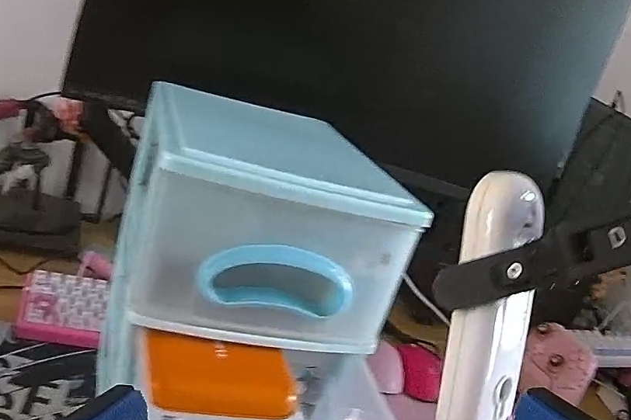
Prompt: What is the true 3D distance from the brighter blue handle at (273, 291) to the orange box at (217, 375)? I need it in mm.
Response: 58

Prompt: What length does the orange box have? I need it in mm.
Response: 88

